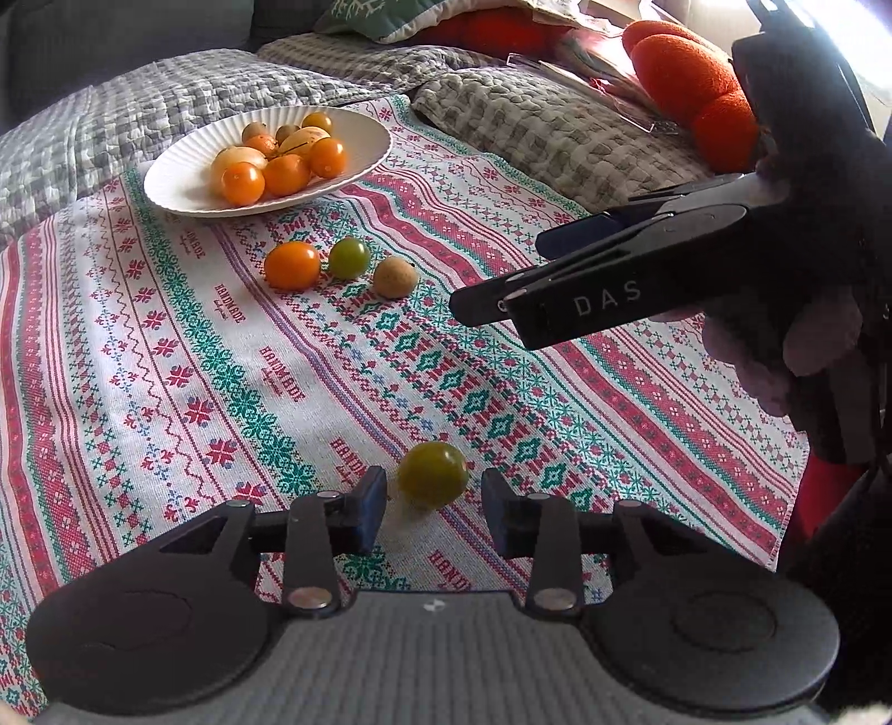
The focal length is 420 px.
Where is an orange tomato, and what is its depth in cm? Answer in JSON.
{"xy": [292, 265], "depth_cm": 23.1}
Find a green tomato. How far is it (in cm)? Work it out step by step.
Pixel: (351, 255)
Endpoints: (328, 258), (370, 258)
Apparent span = 370 − 328 = 42 px
True span ≈ 2.6 cm
Depth = focal length × true span ÷ apparent span = 420 × 2.6 ÷ 42 = 26.0 cm
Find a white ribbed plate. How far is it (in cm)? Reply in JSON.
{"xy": [178, 177], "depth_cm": 27.0}
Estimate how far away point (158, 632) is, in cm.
4.4
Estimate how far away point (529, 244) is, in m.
0.297
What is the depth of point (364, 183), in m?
0.318
